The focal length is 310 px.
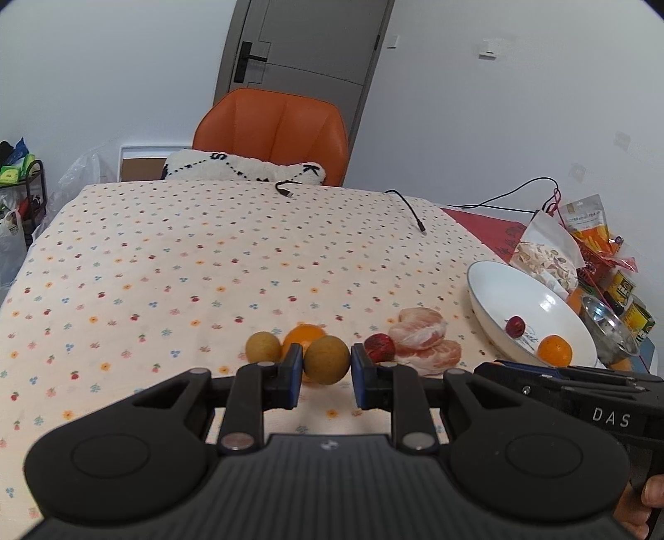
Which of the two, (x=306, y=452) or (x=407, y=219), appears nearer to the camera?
(x=306, y=452)

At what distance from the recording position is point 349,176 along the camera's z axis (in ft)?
6.220

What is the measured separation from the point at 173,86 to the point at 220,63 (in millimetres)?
271

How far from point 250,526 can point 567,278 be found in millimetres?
588

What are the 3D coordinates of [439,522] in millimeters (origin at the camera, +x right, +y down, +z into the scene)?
(18, 40, 36)

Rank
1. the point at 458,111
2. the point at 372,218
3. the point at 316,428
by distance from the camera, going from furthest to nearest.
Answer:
the point at 458,111
the point at 372,218
the point at 316,428

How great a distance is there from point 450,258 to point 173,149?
5.095 ft

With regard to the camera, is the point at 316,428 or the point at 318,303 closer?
the point at 316,428

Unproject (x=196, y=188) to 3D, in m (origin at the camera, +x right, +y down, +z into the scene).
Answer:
(-0.211, -0.142, 0.447)

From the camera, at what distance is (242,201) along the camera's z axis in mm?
441

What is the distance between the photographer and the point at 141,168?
130.8 cm

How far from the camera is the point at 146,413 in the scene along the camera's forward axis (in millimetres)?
62

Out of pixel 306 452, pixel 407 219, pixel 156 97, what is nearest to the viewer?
pixel 306 452

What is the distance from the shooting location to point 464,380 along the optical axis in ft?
0.298

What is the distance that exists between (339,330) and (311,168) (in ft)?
2.276

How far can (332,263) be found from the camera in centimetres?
35.2

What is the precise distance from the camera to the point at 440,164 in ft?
4.064

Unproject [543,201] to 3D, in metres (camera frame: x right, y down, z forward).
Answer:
(0.713, -0.254, 0.826)

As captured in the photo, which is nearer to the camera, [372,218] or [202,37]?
[372,218]

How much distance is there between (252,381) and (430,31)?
1.721 m

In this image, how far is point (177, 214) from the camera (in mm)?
365

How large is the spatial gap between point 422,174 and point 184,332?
1358 millimetres

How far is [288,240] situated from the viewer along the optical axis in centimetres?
37.5
